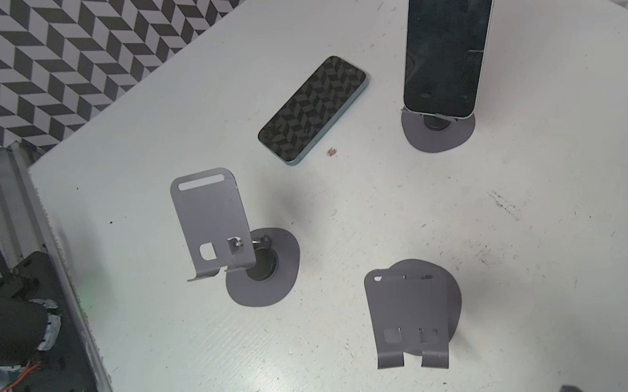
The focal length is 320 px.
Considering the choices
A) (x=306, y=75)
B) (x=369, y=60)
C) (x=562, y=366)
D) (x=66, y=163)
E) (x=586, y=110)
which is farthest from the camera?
(x=66, y=163)

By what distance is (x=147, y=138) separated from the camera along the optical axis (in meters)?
0.515

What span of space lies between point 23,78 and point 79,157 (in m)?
0.134

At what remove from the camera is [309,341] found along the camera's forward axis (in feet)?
0.988

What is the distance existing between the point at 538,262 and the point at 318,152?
0.268 m

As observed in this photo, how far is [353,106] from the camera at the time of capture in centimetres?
41.2

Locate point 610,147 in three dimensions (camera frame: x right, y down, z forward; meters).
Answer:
(0.301, -0.050, 0.270)

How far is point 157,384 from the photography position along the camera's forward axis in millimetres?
343

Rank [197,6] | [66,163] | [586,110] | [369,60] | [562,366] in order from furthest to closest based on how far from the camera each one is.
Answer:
1. [197,6]
2. [66,163]
3. [369,60]
4. [586,110]
5. [562,366]

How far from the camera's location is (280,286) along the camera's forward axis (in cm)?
33.8

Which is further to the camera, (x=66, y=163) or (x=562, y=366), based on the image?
(x=66, y=163)

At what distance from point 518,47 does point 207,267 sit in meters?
0.419

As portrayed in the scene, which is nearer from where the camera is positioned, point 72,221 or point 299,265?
point 299,265

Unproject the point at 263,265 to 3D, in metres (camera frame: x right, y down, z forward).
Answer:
(-0.050, 0.072, 0.349)

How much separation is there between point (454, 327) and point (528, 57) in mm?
316

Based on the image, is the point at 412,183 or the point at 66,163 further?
the point at 66,163

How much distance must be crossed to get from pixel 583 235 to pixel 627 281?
0.051 metres

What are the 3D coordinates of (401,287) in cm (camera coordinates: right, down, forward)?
(6.1, 6.1, 20.8)

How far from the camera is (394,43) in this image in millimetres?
436

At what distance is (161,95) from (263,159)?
21.9 cm

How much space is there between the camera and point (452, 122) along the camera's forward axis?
1.140ft

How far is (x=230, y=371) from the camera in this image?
320mm

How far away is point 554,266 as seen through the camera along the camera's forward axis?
24.4 centimetres
